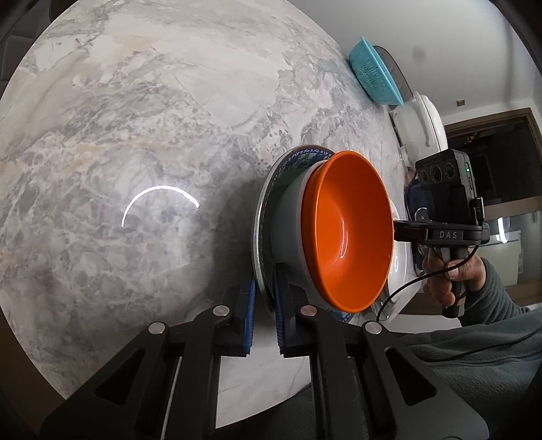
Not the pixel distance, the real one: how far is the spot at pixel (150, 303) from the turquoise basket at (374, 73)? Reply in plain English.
Between the spot at pixel (150, 303) and the turquoise basket at (374, 73), the distance is 24.7 inches.
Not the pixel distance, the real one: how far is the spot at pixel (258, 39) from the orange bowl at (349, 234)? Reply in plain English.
Between the spot at pixel (258, 39) and the orange bowl at (349, 234), the distance is 10.8 inches.
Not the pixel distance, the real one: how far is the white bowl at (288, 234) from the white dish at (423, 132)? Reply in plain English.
Between the white bowl at (288, 234) and the white dish at (423, 132), the distance is 30.0 inches.
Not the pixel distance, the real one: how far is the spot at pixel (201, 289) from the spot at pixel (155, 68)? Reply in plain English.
Between the spot at pixel (201, 289) and the spot at pixel (155, 68), the distance is 7.0 inches.
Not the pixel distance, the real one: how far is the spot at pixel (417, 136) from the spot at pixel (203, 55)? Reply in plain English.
Between the spot at pixel (417, 136) and the spot at pixel (203, 55), the distance is 29.4 inches.
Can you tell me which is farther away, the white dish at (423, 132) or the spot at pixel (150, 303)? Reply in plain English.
Between the white dish at (423, 132) and the spot at pixel (150, 303), the one lying at greater depth is the white dish at (423, 132).
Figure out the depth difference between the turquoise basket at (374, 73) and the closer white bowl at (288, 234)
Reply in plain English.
The additional distance from the camera to the turquoise basket at (374, 73), beyond the white bowl at (288, 234), is 10.9 inches.
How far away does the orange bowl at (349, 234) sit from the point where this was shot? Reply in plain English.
The distance between the lens and the orange bowl at (349, 234) is 6.8 inches.
